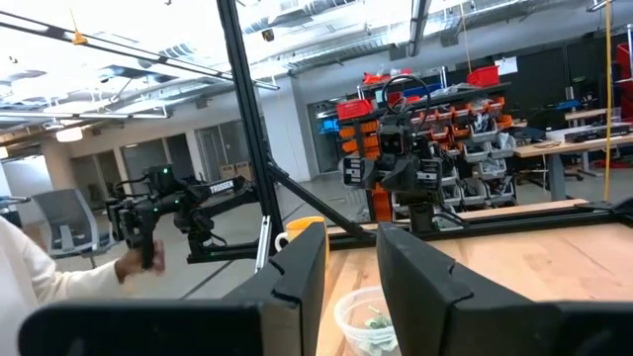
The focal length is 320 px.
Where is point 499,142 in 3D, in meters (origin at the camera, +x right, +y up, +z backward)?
(1.321, 0.270, -2.307)

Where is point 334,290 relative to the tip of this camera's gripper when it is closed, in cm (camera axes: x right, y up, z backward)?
(2.0, -18.0, -46.5)

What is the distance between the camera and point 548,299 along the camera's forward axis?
1.409ft

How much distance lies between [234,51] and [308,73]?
16.262 feet

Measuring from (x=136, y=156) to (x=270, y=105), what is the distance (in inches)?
95.45

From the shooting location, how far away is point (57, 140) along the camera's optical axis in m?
5.249

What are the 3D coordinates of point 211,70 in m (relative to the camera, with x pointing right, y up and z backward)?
(-1.644, 1.683, -4.902)

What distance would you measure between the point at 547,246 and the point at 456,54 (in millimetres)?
5026

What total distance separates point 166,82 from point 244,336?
19.164 feet

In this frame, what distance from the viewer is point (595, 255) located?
1.682ft

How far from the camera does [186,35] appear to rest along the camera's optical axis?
13.036ft

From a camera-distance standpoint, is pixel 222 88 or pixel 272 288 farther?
pixel 222 88

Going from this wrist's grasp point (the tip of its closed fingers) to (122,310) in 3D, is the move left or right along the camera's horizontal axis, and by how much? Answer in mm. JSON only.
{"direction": "left", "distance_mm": 32}

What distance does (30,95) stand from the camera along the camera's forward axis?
4.589 m

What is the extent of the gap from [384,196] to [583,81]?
3519 millimetres

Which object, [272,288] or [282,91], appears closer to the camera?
[272,288]

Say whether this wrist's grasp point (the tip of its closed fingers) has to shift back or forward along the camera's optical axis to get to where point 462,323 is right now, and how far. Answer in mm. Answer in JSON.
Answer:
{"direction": "back", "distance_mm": 55}

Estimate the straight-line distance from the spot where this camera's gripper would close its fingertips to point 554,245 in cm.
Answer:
63.4

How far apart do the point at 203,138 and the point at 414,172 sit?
210.33 inches

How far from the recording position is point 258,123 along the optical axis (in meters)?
0.769

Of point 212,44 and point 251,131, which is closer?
point 251,131

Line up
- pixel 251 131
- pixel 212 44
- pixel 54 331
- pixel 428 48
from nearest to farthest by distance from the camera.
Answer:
pixel 54 331 → pixel 251 131 → pixel 212 44 → pixel 428 48

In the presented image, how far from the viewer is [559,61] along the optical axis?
420.1cm

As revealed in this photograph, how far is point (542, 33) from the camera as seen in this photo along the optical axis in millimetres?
4412

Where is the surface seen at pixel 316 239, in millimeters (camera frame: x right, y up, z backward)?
(0, -17, -89)

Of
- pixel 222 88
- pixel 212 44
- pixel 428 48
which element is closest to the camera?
pixel 212 44

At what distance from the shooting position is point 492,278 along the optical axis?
1.666 feet
